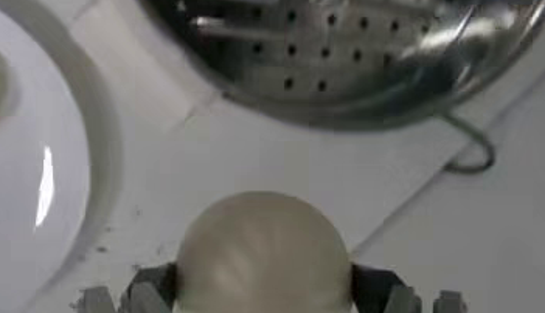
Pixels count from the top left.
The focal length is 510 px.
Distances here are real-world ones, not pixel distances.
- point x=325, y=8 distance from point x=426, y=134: 10.1 inches.
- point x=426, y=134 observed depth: 22.0 inches.
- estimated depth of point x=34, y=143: 17.3 inches.
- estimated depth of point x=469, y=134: 22.6 inches.
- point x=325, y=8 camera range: 13.9 inches.
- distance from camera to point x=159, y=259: 19.8 inches.
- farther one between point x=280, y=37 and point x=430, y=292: Point x=430, y=292.
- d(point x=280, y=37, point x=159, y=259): 10.6 inches.
